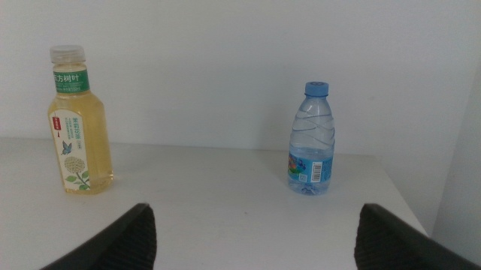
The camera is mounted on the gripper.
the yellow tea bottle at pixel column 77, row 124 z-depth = 446mm
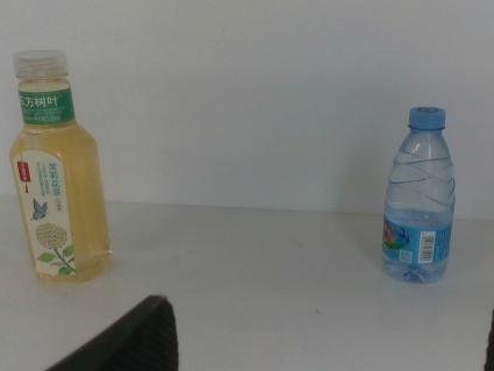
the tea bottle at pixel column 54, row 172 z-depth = 445mm
